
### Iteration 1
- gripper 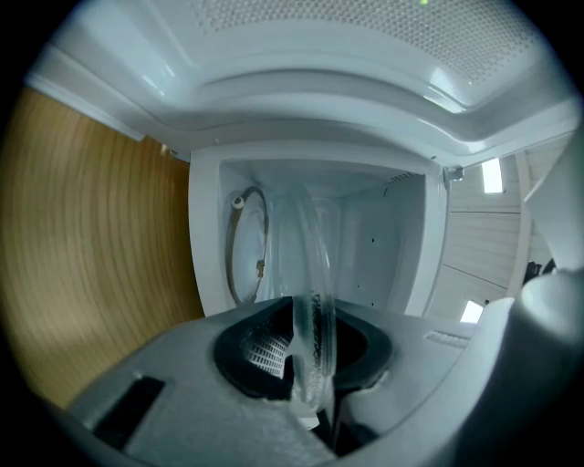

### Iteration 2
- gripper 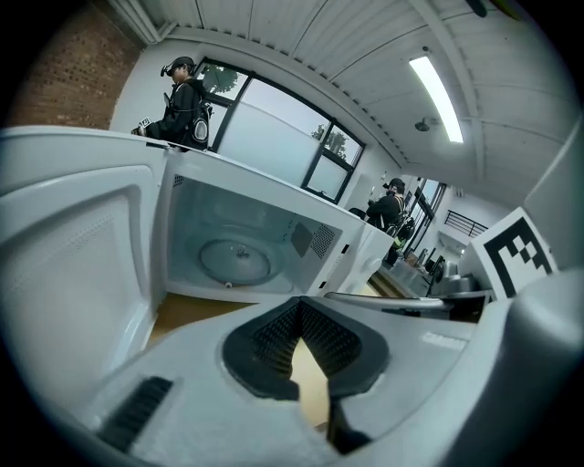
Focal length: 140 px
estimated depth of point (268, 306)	0.089m
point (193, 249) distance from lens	0.258m
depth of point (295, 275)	0.333m
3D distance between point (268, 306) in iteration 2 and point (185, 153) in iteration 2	0.170m
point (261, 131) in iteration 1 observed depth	0.072m
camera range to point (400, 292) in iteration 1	0.108m
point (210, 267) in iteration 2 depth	0.239m
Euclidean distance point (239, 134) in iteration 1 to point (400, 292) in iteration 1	0.186m
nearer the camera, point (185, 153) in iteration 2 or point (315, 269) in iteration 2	point (185, 153) in iteration 2
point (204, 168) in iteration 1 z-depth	0.087m
